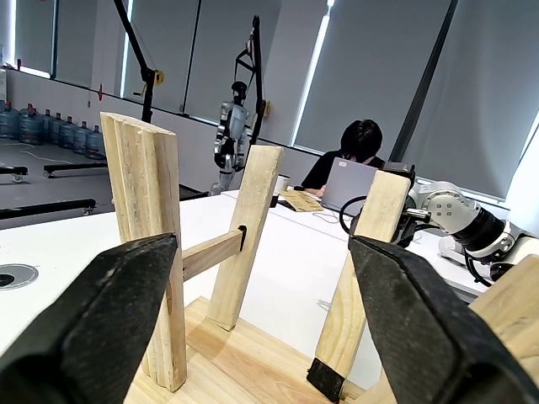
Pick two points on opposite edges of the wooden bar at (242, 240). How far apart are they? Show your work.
Physical size ~ 22.2 cm
Edges: (220, 325), (268, 146)
Size in the image = sqrt((268 - 220)**2 + (325 - 146)**2) = 185 px
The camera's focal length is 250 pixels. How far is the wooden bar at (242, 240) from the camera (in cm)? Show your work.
Depth = focal length * physical size / size in the image = 250 * 22.2 / 185 = 30.0 cm
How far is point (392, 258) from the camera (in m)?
0.071
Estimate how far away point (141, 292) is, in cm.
7.3
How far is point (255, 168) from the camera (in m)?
0.273
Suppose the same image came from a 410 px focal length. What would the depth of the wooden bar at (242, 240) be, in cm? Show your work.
Depth = focal length * physical size / size in the image = 410 * 22.2 / 185 = 49.2 cm
